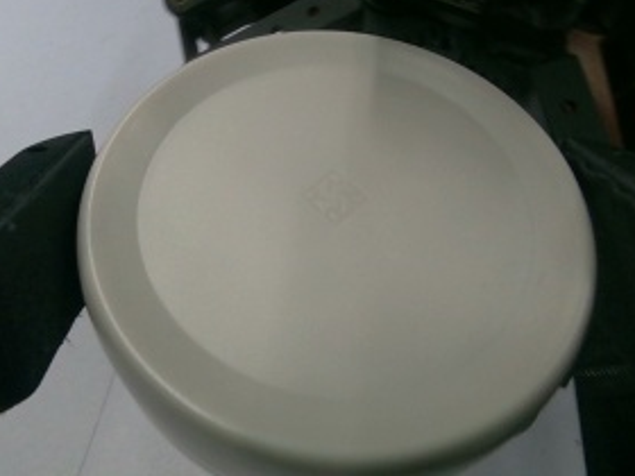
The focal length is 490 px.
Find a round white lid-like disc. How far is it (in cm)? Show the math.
Position in the image: (339, 239)
Edges: (78, 253), (593, 253)
Apparent size = 593 - 78 = 515 px
Actual size ≈ 7.4 cm
Depth = focal length × actual size / apparent size = 490 × 7.4 / 515 = 7.0 cm
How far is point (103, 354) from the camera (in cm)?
22.2
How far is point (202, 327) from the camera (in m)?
0.065
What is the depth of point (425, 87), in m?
0.085
